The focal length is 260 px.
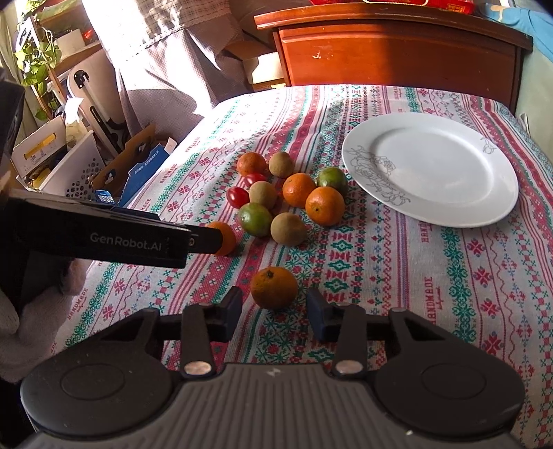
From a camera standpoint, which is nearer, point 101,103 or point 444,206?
point 444,206

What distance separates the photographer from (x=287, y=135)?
1.069 feet

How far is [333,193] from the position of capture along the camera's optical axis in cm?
20.1

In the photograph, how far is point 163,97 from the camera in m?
0.55

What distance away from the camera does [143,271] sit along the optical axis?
225 mm

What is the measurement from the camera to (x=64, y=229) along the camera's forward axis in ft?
0.26

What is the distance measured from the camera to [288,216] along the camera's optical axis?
20.1cm

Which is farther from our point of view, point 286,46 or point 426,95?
point 286,46

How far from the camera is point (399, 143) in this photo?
264mm

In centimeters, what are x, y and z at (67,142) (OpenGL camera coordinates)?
(-57.1, 25.1, -51.1)

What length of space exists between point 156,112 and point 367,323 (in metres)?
0.70

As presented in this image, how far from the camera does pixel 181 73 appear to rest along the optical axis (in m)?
0.51

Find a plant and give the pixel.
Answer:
(35, 58)

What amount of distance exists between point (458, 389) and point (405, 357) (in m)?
0.02

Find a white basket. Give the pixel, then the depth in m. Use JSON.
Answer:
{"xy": [72, 165], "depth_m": 0.517}

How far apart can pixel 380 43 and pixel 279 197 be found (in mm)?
327

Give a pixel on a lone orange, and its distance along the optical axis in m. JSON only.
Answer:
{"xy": [273, 287], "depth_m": 0.162}

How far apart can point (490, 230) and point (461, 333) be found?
107mm

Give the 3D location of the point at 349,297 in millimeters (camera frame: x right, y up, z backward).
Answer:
(52, -45, -168)

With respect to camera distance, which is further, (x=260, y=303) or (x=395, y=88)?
(x=395, y=88)
